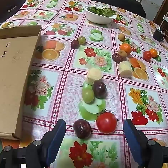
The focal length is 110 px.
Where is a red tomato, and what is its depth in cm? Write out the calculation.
Pixel: (106, 122)
Edges: (97, 128), (116, 117)
Apparent size = sqrt((116 - 97)^2 + (128 - 117)^2) = 22 px
True size ≈ 3.1 cm
Depth = focal length * true size / apparent size = 110 * 3.1 / 22 = 15.5 cm
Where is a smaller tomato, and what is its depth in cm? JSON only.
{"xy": [147, 55], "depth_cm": 32.2}
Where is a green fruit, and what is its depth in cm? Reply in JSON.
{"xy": [88, 95], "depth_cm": 18.7}
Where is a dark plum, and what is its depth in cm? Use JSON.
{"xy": [82, 129], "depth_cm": 14.4}
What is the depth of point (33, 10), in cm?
36.5
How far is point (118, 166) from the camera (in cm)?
13.9
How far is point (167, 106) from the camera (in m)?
0.240
